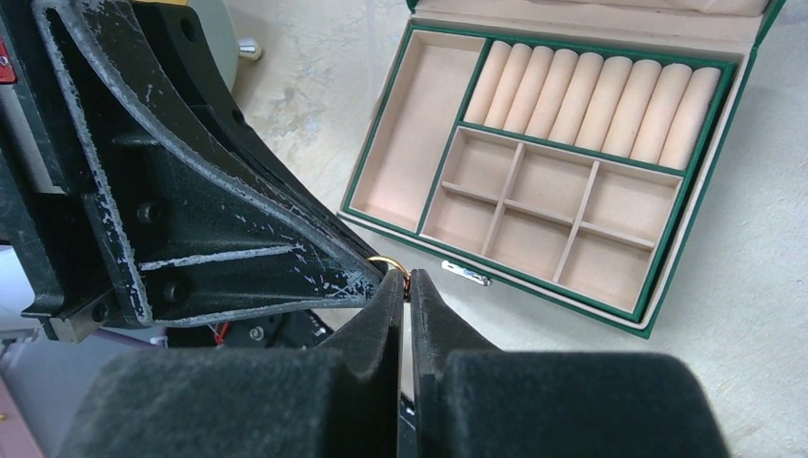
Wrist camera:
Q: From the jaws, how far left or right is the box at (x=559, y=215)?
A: Looks like 0.094 metres to the right.
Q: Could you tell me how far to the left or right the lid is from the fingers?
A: For the lid: 0.181 metres to the right.
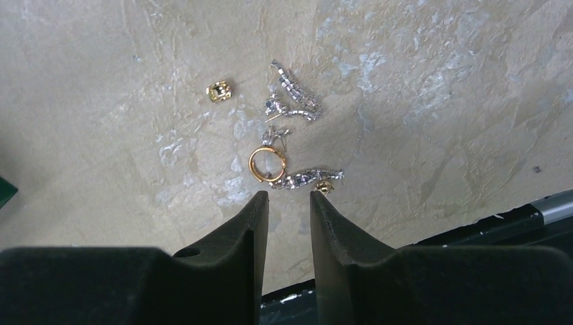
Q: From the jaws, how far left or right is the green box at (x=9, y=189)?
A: Looks like 0.174 metres to the left.
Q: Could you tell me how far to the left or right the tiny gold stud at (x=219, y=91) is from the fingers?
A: For the tiny gold stud at (x=219, y=91): 0.036 metres to the left.
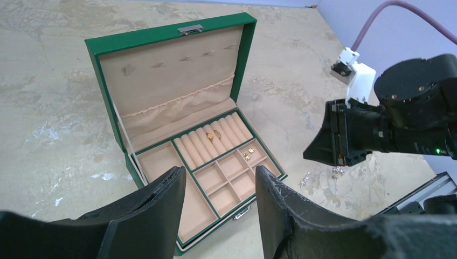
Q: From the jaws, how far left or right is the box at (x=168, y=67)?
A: Looks like 0.078 metres to the left.
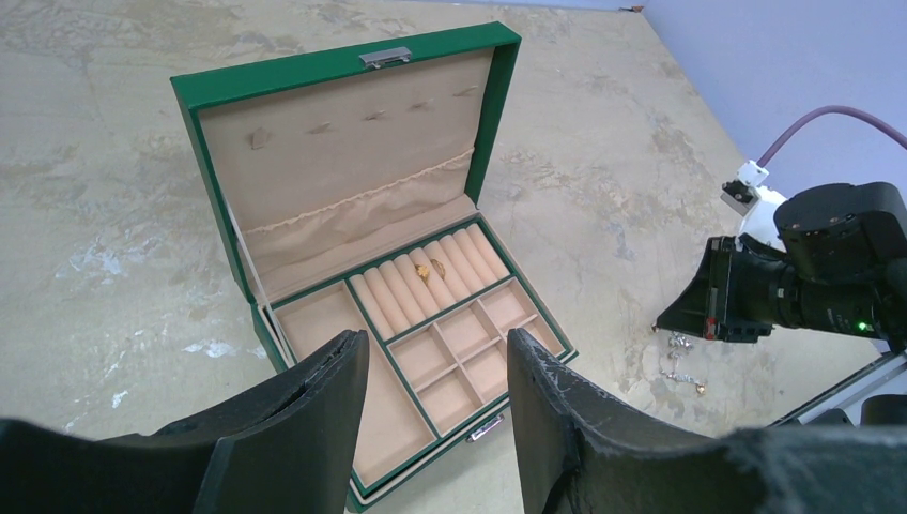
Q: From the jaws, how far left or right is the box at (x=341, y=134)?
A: Looks like 0.072 metres to the left.
